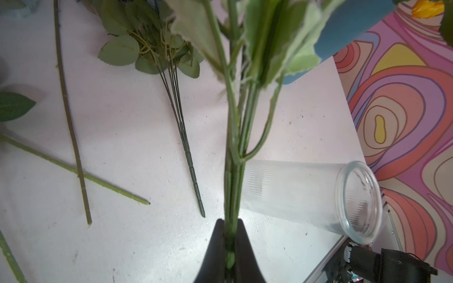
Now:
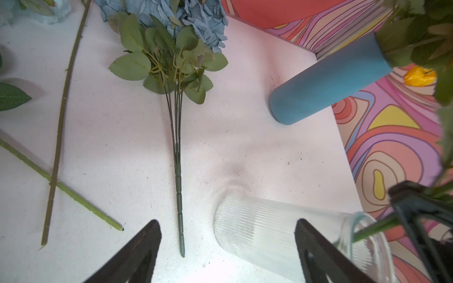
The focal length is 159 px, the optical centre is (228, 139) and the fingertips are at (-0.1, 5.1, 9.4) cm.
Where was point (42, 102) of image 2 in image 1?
[46, 104]
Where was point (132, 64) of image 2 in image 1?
[120, 47]
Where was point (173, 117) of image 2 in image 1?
[172, 96]
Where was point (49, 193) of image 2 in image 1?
[80, 184]
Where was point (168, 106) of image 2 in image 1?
[165, 86]
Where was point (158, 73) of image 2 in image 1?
[148, 53]
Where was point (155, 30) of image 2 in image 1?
[134, 5]
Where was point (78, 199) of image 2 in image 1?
[105, 185]
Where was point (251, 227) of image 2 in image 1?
[260, 186]
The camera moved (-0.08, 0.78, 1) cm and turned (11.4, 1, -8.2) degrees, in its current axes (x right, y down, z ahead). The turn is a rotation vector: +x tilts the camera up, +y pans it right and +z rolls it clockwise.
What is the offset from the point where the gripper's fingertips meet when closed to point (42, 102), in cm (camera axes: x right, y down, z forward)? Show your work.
In image 1: (46, 104)
Lens distortion: small, but non-square pixels can throw off triangulation
Depth by eye ≈ 19.4 cm
Right of the camera ≈ -22.8 cm
Down from the camera ≈ -4.2 cm
From the fingertips = (right, down, depth) - fingertips = (-22.8, -4.2, 19.4) - (-0.1, 5.1, 9.4) = (-22.7, -9.3, 10.0) cm
Between the fingers? no
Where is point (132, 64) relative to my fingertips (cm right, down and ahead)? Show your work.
In image 1: (120, 47)
Lens distortion: small
With the camera's turn undone = (120, 47) rotated by (-11.4, -1, 8.2) degrees = (137, 72)
Parallax in y = 72 - 64 = 8 px, too small to triangulate
Depth by eye ≈ 22.0 cm
Right of the camera ≈ -13.3 cm
Down from the camera ≈ -9.8 cm
From the fingertips = (right, down, depth) - fingertips = (-13.3, -9.8, 22.0) - (-0.1, 5.1, 9.4) = (-13.2, -14.9, 12.6) cm
Between the fingers? no
